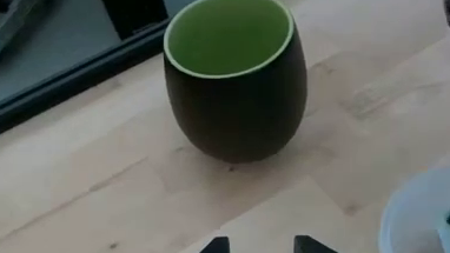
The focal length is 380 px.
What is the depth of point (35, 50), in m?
1.90
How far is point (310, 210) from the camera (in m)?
0.29
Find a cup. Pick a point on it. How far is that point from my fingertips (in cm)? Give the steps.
Where the fingertips would meet: pixel (258, 248), depth ≈ 11.0 cm
Cup: pixel (232, 44), depth ≈ 28.0 cm
Forward = object depth − fingertip depth = 28.0 − 11.0 = 17.0 cm
Right of the fingertips ≈ -0.3 cm
Down from the fingertips ≈ -12.0 cm
Straight-line distance = √(forward² + right² + down²) = √(17.0² + (-0.3)² + (-12.0)²) = 20.8 cm
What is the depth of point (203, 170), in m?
0.32
